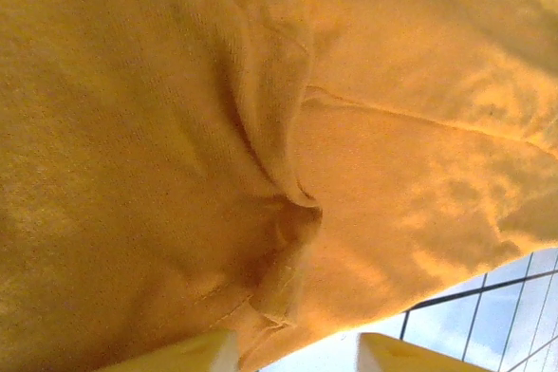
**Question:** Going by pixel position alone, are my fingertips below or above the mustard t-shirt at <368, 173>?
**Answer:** Below

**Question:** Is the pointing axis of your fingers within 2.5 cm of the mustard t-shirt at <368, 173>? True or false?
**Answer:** False

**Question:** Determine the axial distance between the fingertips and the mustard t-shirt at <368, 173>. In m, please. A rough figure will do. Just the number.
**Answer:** 0.06

